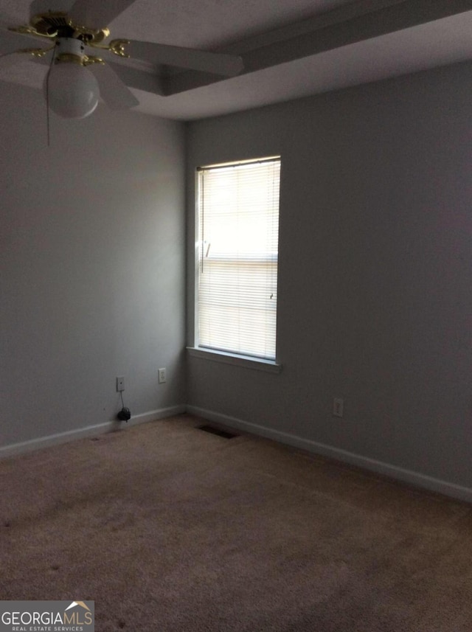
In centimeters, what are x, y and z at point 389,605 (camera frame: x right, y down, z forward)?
(57, 107, 207)

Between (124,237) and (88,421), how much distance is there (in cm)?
130

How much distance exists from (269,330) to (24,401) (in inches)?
65.6

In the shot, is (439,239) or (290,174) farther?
(290,174)

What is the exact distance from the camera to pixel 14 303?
11.2 feet

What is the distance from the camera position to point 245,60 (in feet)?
9.95

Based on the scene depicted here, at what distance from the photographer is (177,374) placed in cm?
443

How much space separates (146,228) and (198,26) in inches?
62.5

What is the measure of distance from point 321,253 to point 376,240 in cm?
39

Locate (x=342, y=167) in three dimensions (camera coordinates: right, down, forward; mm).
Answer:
(637, -890, 3350)

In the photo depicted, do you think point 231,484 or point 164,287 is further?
point 164,287

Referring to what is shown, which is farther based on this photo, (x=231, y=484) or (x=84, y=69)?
(x=231, y=484)

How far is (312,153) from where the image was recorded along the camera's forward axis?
3.50 m

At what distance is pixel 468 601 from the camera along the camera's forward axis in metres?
2.10

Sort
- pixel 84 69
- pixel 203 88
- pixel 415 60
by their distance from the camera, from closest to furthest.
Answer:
pixel 84 69, pixel 415 60, pixel 203 88

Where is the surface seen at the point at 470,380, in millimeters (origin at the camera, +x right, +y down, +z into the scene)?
(1215, 337, 2908)

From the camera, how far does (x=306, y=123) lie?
11.5ft

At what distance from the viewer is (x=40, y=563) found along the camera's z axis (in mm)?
2299

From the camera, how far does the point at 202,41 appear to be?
2.99 m

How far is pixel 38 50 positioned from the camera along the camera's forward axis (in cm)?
188

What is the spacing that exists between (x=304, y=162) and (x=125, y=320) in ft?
5.42

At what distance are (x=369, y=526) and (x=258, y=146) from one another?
2477 millimetres

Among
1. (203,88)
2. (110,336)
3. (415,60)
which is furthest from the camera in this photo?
(110,336)
